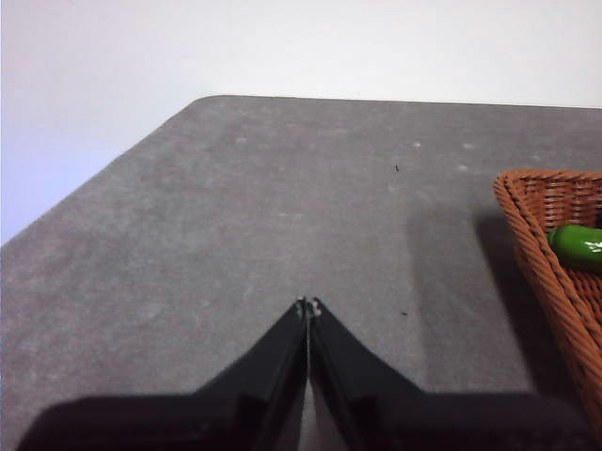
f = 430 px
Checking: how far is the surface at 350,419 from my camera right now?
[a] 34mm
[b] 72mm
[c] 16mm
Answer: [b]
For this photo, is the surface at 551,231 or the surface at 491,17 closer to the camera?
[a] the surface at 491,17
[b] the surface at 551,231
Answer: [b]
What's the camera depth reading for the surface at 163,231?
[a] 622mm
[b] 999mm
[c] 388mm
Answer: [c]
